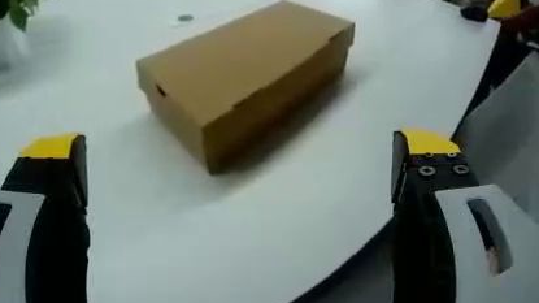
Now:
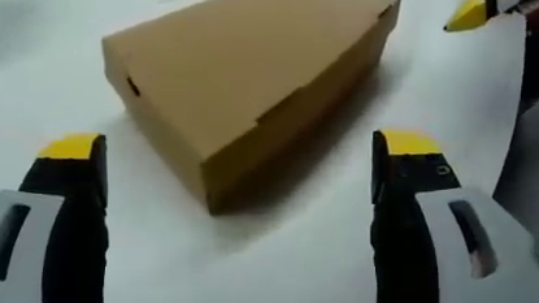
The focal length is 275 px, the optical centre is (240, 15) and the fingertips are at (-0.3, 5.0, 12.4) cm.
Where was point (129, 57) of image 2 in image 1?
[157, 72]
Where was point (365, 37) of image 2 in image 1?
[317, 54]
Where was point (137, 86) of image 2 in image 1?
[163, 90]
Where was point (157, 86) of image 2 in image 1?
[178, 87]
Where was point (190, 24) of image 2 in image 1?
[199, 48]
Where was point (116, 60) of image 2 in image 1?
[147, 75]
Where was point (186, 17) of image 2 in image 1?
[196, 44]
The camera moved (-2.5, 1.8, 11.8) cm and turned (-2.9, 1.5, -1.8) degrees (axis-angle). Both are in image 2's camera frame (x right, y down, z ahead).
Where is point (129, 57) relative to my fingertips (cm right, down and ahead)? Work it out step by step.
In image 1: (157, 72)
Lens distortion: too large to triangulate
Estimated depth ~ 20.0 cm
Right of the camera ~ -8.7 cm
Down from the camera ~ 3.3 cm
From the fingertips = (right, down, depth) - fingertips = (-8.7, 3.3, 20.0) - (-0.3, 5.0, 12.4) = (-8.4, -1.7, 7.6) cm
Between the fingers? no
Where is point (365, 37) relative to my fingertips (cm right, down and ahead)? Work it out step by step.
In image 1: (317, 54)
Lens distortion: too large to triangulate
Estimated depth ~ 23.5 cm
Right of the camera ~ 11.6 cm
Down from the camera ~ 2.0 cm
From the fingertips = (right, down, depth) - fingertips = (11.6, 2.0, 23.5) - (-0.3, 5.0, 12.4) = (11.9, -3.0, 11.1) cm
Between the fingers? no
